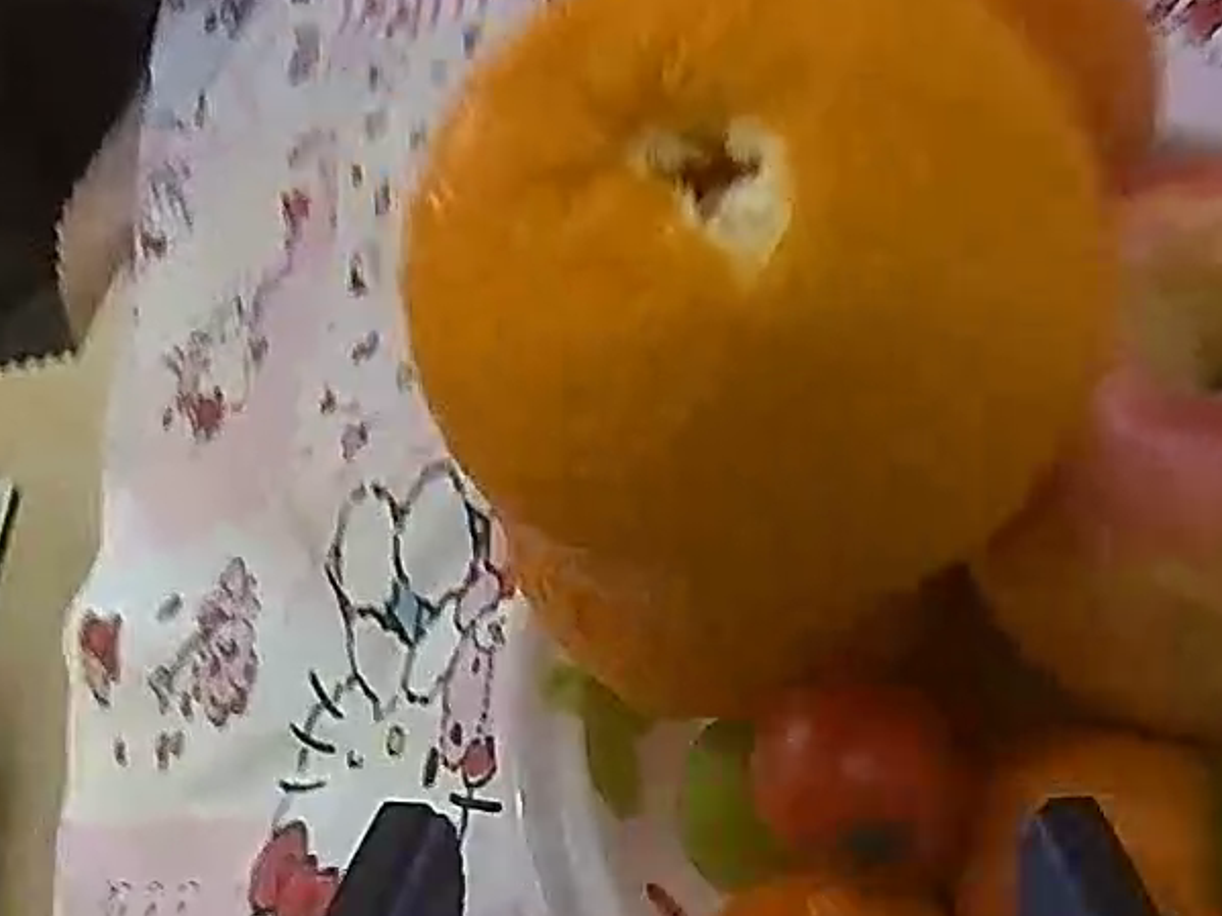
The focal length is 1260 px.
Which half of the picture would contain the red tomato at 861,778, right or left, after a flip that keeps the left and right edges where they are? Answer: Right.
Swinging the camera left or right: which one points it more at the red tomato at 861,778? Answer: Right.
